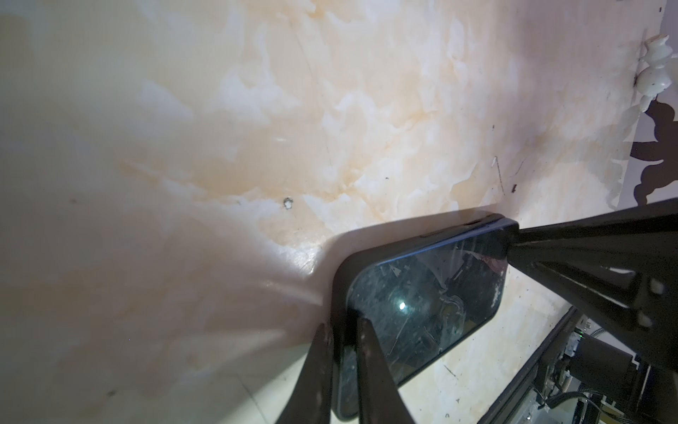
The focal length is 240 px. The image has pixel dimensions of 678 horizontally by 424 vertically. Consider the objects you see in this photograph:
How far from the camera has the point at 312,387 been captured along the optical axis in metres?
0.062

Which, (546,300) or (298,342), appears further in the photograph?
(546,300)

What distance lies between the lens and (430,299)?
4.69 inches

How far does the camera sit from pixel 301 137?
7.9 cm

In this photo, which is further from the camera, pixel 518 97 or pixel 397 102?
pixel 518 97

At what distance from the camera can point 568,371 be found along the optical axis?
0.335 m

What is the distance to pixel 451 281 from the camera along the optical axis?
127 mm

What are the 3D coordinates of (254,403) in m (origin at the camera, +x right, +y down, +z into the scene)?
(-0.032, 0.069, 0.087)

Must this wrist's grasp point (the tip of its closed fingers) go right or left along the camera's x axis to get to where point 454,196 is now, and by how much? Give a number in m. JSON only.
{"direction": "right", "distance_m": 0.065}

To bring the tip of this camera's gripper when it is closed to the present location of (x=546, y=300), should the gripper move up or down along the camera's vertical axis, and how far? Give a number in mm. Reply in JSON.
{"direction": "down", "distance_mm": 61}

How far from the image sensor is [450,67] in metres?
0.115

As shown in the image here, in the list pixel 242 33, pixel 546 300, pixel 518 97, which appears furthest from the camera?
pixel 546 300

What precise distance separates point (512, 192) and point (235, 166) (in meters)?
0.194

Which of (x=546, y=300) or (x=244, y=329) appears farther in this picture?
(x=546, y=300)

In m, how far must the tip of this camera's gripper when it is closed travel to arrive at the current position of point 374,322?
0.016

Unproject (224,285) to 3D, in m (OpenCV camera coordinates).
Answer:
(-0.037, 0.024, 0.074)

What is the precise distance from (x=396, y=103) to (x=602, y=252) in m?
0.132

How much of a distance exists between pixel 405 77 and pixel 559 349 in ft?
1.380

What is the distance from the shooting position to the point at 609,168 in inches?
14.22

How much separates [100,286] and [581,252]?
0.671 ft

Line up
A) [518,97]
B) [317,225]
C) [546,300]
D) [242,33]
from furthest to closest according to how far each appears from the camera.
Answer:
1. [546,300]
2. [518,97]
3. [317,225]
4. [242,33]

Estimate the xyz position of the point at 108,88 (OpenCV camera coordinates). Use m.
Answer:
(-0.052, -0.024, 0.053)

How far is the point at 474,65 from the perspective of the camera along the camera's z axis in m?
0.126

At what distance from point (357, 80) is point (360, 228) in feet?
0.178

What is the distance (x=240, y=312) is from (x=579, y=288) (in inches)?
7.41

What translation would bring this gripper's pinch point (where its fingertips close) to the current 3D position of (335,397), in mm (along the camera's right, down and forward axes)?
(-2, 24, 3)

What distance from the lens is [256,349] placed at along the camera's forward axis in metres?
0.084
